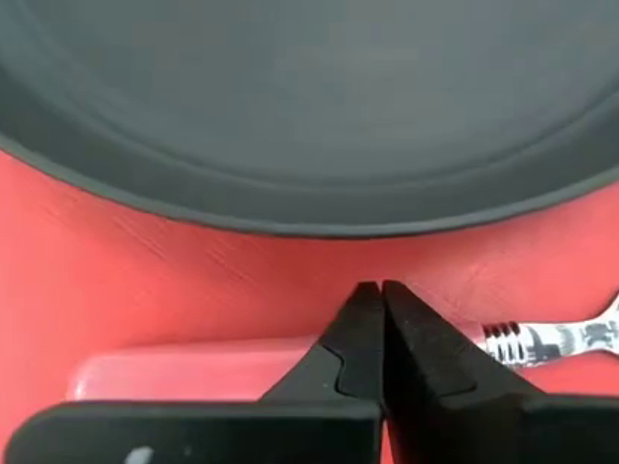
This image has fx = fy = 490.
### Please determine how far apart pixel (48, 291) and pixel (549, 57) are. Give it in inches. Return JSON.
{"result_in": 5.5}

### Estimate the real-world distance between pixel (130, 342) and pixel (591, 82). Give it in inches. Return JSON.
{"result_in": 5.1}

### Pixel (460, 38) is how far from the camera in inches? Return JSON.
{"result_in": 4.9}

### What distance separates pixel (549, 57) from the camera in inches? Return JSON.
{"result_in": 4.8}

